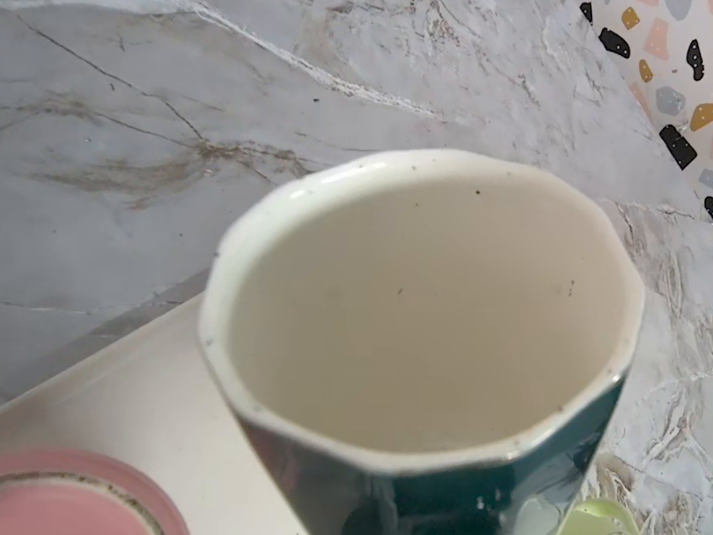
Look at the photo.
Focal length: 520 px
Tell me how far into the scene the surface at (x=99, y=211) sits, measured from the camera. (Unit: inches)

about 12.7 in

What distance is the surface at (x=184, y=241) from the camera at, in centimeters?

about 33.0 cm

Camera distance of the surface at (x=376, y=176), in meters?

about 0.130 m

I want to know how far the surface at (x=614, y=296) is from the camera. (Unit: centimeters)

about 9.7 cm

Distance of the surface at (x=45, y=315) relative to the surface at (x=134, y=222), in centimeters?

about 6.1 cm

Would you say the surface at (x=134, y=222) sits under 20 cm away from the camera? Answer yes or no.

no

